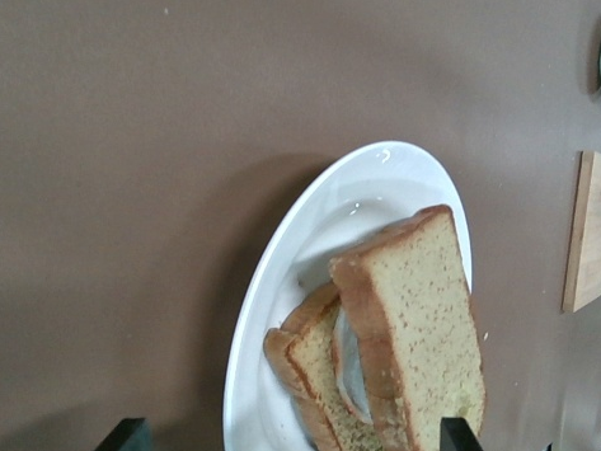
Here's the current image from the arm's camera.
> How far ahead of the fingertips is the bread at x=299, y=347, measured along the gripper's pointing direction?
6.1 cm.
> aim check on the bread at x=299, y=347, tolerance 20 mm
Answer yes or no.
Yes.
